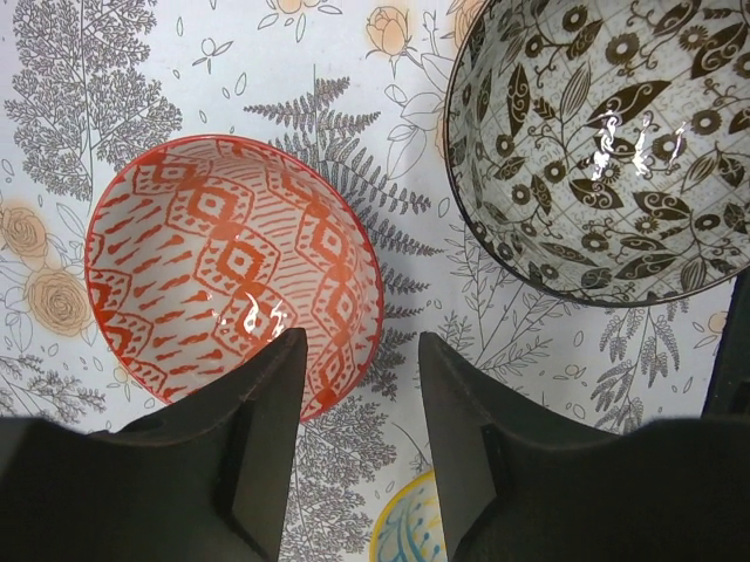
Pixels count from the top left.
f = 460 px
> How far would my fingertips travel in a straight line to get to the red-orange leaf-patterned bowl at 223,246, in cm?
around 10 cm
